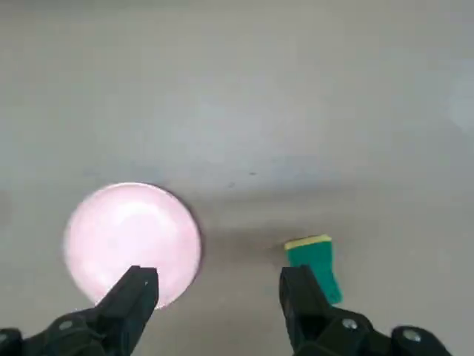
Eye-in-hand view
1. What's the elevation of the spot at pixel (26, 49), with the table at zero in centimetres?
0.0 centimetres.
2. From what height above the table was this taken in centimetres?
44.5 centimetres.
